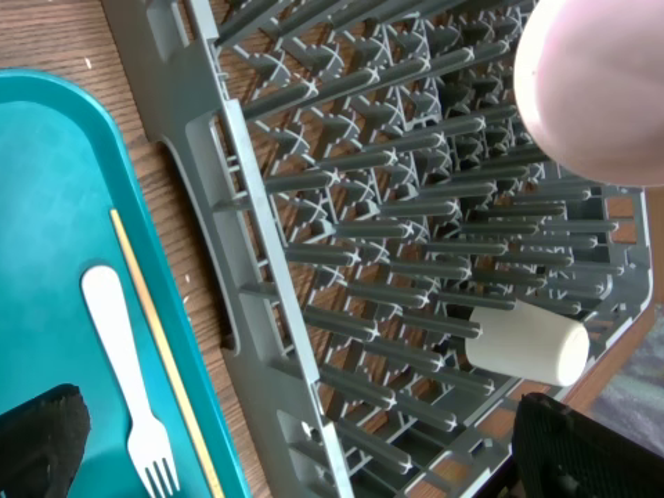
Estimate how far from the lens pixel (x=529, y=53) is. Tell me briefly.
Roughly 36.8 centimetres from the viewpoint.
How far is pixel (x=266, y=65) away from pixel (x=529, y=53)? Tell me briefly.
About 21.0 centimetres apart.
Depth estimate for pixel (x=389, y=123), please. Tell me briefly.
38.6 centimetres from the camera.
In this image, is pixel (x=357, y=358) over 30 centimetres away from the camera? Yes or no?
Yes.
